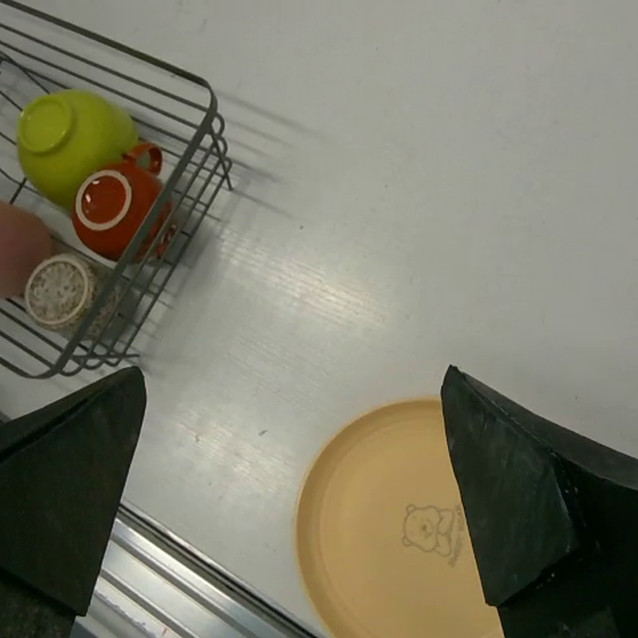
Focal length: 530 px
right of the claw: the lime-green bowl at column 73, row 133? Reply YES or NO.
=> NO.
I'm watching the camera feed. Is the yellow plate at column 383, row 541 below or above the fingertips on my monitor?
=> Below.
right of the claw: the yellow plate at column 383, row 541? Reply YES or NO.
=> YES.
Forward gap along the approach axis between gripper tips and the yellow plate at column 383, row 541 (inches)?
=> 1.7 in.
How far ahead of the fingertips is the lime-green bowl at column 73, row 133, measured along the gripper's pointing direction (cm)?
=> 31.1 cm.
